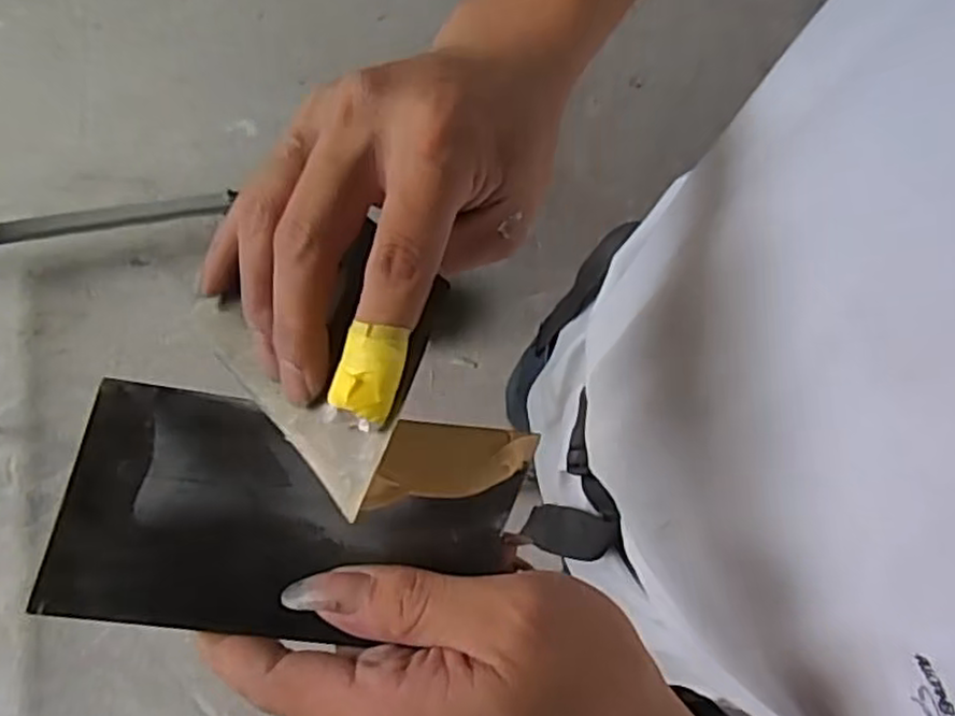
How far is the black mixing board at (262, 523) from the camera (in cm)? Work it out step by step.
Opposite edges: (63, 494), (506, 561)
Real span ≈ 14.4 cm
Apparent span = √((506 - 63)² + (561 - 494)²) = 448 px
Focal length ≈ 750 px
Distance from the camera = focal length · real span / apparent span = 750 · 14.4 / 448 = 24.1 cm
